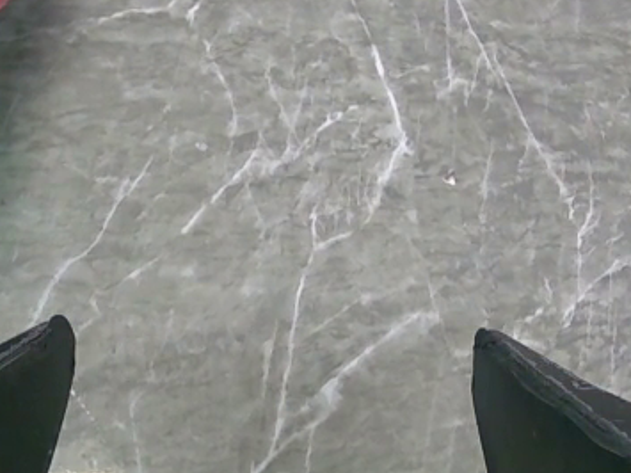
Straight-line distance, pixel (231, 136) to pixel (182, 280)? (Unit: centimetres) roughly 11.3 centimetres
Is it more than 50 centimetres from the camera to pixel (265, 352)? Nope
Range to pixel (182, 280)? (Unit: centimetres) Roughly 40.9 centimetres from the viewpoint.
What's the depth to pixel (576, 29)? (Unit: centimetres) Close to 62.6 centimetres.
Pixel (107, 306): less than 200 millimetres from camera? Nope
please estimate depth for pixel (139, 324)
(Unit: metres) That's 0.390 metres.
